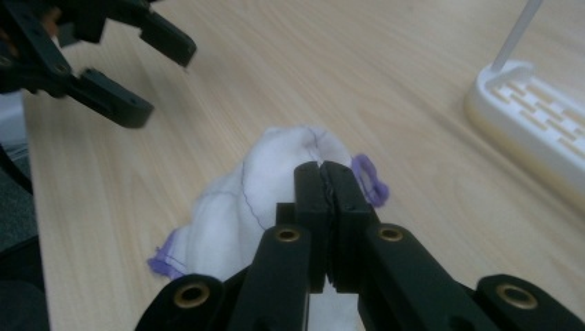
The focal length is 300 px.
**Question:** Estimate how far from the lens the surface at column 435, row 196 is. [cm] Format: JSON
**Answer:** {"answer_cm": 20.0}

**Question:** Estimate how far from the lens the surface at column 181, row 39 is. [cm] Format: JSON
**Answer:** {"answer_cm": 22.6}

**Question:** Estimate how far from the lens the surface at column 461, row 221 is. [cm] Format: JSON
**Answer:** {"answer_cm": 18.9}

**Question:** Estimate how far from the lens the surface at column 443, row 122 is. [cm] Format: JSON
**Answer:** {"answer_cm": 23.7}

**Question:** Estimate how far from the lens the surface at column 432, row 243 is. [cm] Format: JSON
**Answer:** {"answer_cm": 18.2}

